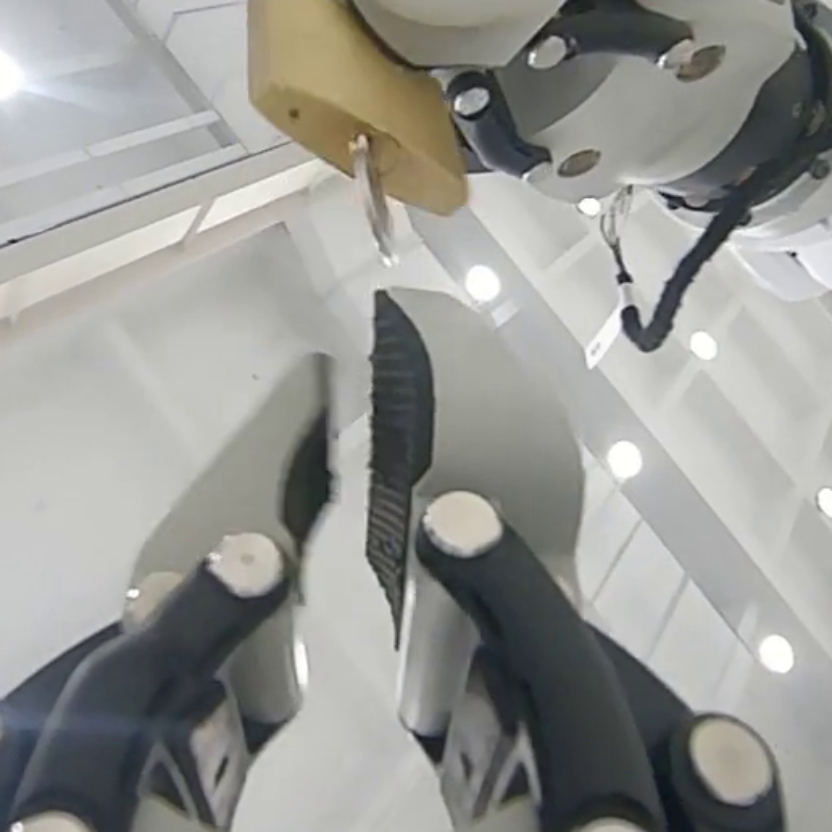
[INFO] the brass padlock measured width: 23 mm
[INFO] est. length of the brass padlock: 52 mm
